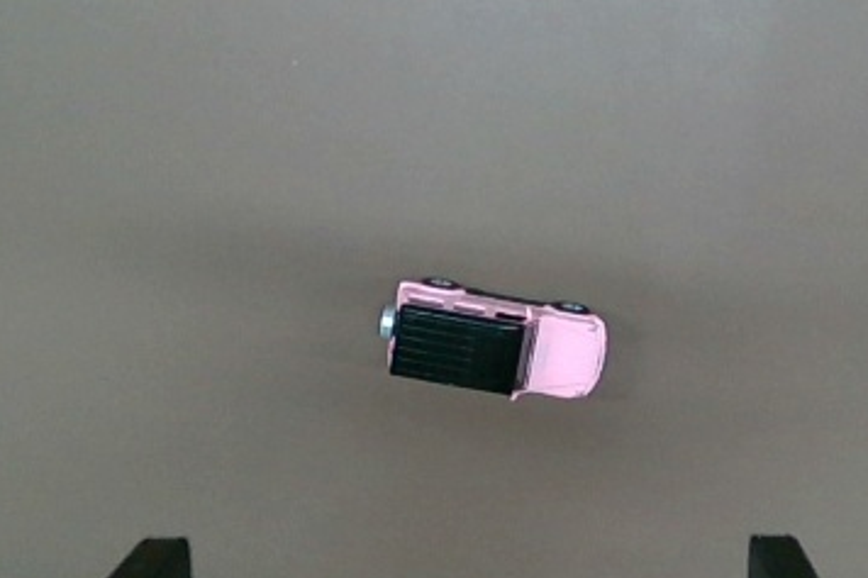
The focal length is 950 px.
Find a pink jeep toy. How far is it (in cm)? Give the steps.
Position in the image: (457, 335)
Edge pixels: (381, 320), (604, 362)
Span in pixels = √((604 - 381)² + (362 - 320)²) = 227 px
True span ≈ 13.1 cm
Distance from the camera = focal length × true span / span in pixels = 950 × 13.1 / 227 = 54.8 cm
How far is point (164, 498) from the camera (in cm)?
59.2
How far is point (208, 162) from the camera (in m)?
0.568
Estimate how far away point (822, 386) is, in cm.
58.4
